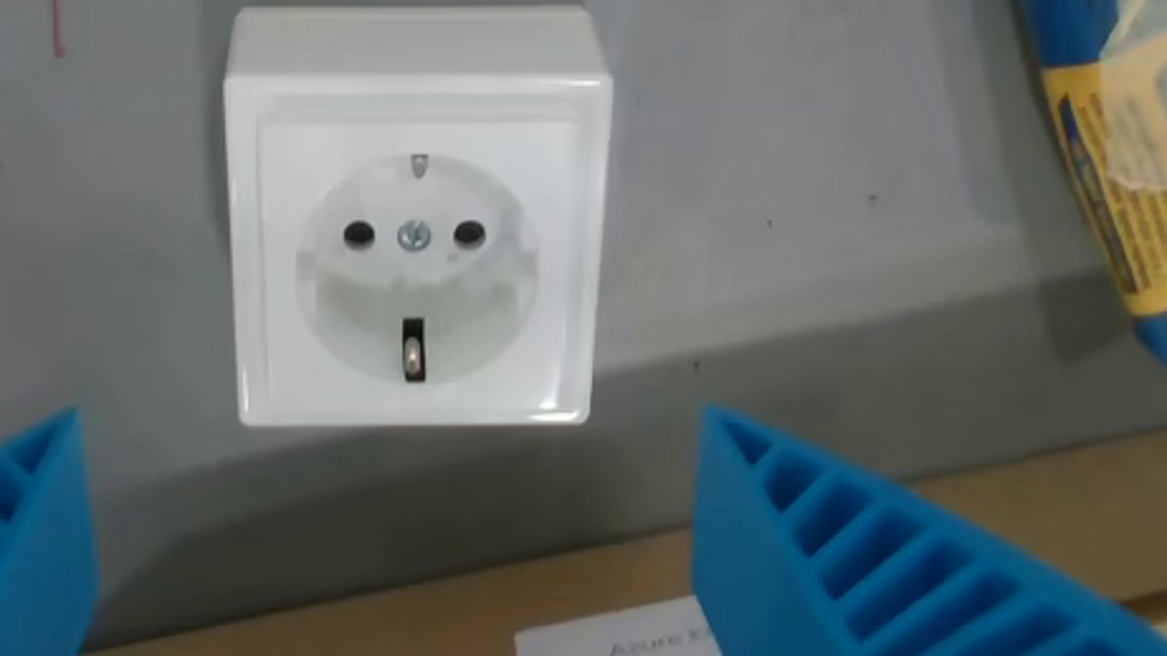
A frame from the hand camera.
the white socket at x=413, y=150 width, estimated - 0.060 metres
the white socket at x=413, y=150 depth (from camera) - 0.241 metres
